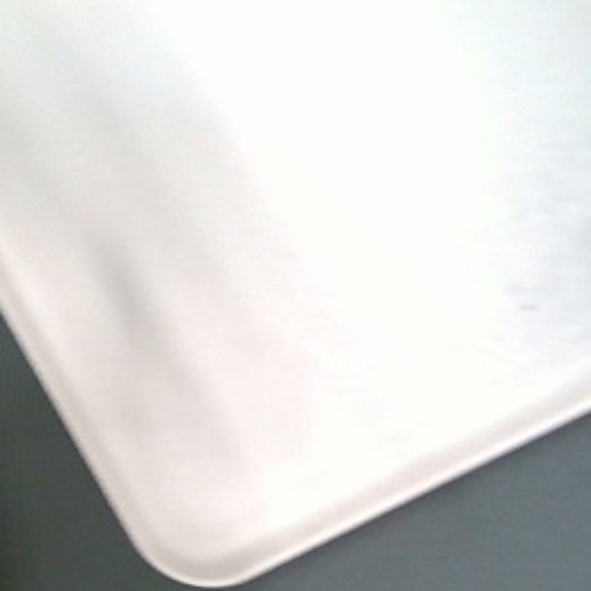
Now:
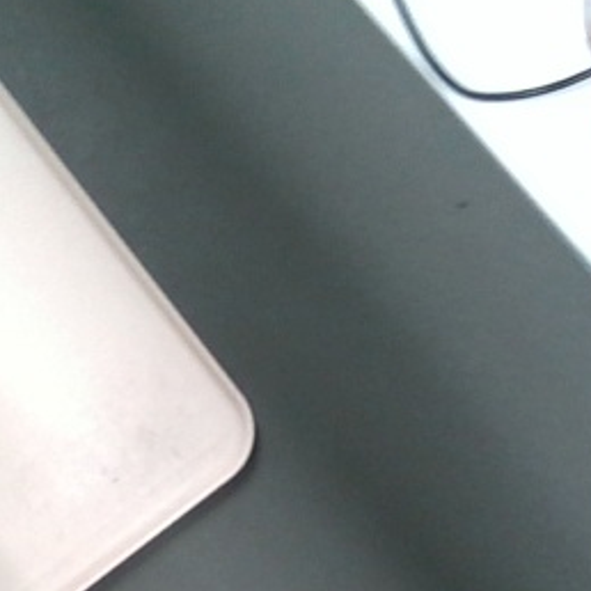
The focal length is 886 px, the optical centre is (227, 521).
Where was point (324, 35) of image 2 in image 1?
out of view
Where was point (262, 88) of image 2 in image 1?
out of view
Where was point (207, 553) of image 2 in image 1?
out of view
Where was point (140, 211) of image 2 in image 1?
out of view
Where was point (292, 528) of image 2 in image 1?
out of view
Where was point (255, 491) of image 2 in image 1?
out of view
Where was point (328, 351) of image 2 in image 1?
out of view
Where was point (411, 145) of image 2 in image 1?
out of view
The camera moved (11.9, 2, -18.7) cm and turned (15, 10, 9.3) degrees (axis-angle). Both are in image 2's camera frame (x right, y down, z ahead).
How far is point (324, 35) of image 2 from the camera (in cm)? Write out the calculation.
Match in image 1: out of view, so can't triangulate
Depth ≈ 54.7 cm
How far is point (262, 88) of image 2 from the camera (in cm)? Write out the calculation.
Match in image 1: out of view, so can't triangulate
Depth ≈ 54.7 cm
